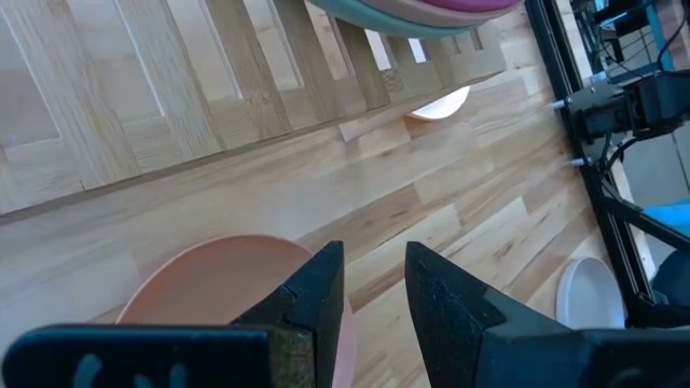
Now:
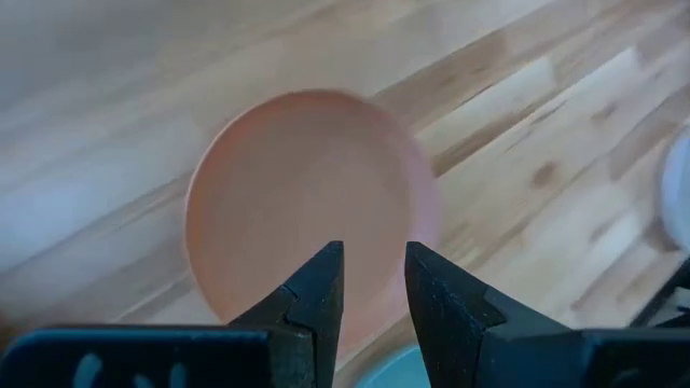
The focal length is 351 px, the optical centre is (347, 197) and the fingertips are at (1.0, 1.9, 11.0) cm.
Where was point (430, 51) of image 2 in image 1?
[351, 201]
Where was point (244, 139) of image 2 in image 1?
[178, 278]
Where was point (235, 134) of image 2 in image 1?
[174, 270]
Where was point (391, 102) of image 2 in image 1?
[316, 244]
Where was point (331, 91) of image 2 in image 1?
[262, 235]
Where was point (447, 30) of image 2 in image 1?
[368, 185]
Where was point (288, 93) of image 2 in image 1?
[225, 237]
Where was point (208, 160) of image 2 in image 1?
[146, 290]
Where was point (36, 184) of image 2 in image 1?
out of view
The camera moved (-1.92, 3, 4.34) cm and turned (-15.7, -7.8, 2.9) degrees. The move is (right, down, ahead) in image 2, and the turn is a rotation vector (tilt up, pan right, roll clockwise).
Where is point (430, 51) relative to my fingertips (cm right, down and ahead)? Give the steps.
In image 1: (351, 201)
Lens distortion: small
With the camera's turn undone = (351, 201) rotated by (15.7, 7.8, -2.9) degrees = (398, 101)
Shift in y = 101 − 51 = 50 px
Pixels from centre = 101 − 197 = -96 px
Depth = (focal length × move down − pixels from centre × move ahead) ÷ shift = (351 × 3 − (-96) × 4.34) ÷ 50 = (1053 − (-416.64)) ÷ 50 = 1469.64 ÷ 50 = 29.4 cm
Right of the camera ≈ 7.1 cm
Down from the camera ≈ -12.3 cm
Offset = (right, down, depth) − fingertips = (7.1, -12.3, 29.4) − (1.0, 1.9, 11.0) = (6.1, -14.2, 18.4) cm
If I closed now, would that point be between the fingertips? no
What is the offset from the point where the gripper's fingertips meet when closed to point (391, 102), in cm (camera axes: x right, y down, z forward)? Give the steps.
In image 1: (316, 244)
Lens distortion: small
With the camera's turn undone = (316, 244) rotated by (15.7, 7.8, -2.9) degrees = (364, 147)
Shift in y = 147 − 102 = 45 px
Pixels from centre = 147 − 197 = -50 px
Depth = (focal length × move down − pixels from centre × move ahead) ÷ shift = (351 × 3 − (-50) × 4.34) ÷ 45 = (1053 − (-217)) ÷ 45 = 1270 ÷ 45 = 28.2 cm
Right of the camera = (x − centre x) × depth ÷ focal length = (391 − 347) × 28.2 ÷ 351 = 3.5 cm
Down from the camera = (y − centre y) × depth ÷ focal length = (102 − 197) × 28.2 ÷ 351 = -7.6 cm
Offset = (right, down, depth) − fingertips = (3.5, -7.6, 28.2) − (1.0, 1.9, 11.0) = (2.5, -9.5, 17.2) cm
If I closed now, would that point be between the fingertips? no
